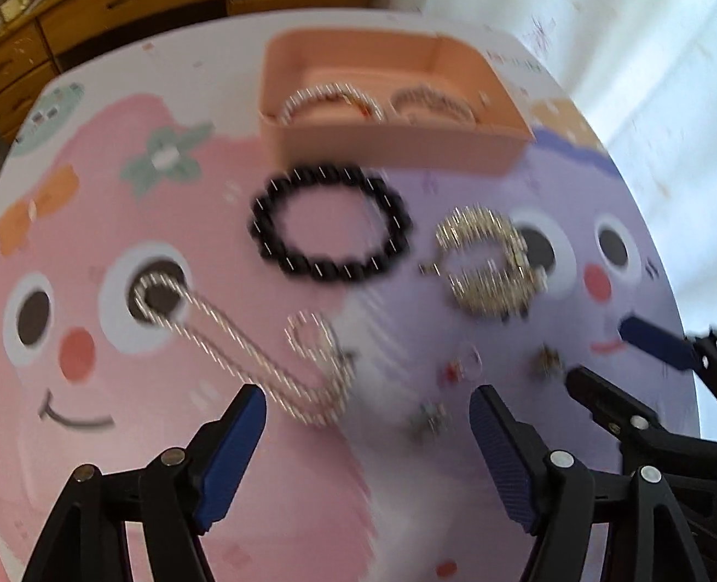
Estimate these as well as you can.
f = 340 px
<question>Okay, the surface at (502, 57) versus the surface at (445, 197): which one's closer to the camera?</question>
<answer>The surface at (445, 197), it seems.</answer>
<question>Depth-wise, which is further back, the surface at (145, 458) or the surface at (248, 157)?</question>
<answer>The surface at (248, 157), it's more distant.</answer>
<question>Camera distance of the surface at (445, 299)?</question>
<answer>Its depth is about 193 mm.</answer>
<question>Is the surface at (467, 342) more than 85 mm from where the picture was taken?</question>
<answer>Yes</answer>
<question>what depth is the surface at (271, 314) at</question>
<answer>Maybe 178 mm.</answer>
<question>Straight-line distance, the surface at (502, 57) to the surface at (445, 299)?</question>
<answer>Best guess: 346 mm.</answer>
